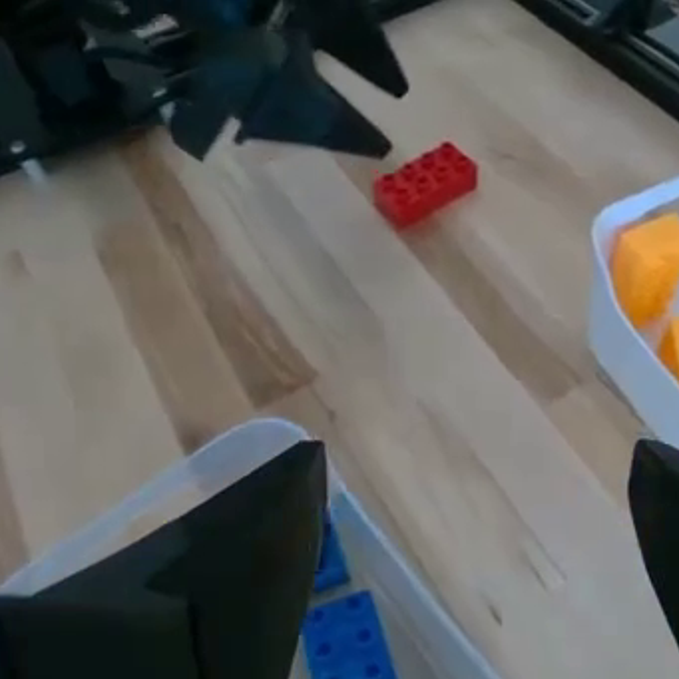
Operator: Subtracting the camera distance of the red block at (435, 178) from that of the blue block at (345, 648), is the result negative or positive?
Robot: negative
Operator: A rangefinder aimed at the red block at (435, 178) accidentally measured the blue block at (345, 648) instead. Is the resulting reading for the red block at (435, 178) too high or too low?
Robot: too low
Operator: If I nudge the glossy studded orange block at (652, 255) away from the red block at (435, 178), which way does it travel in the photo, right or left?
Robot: right
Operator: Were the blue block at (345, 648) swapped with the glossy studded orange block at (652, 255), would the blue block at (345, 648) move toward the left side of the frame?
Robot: no
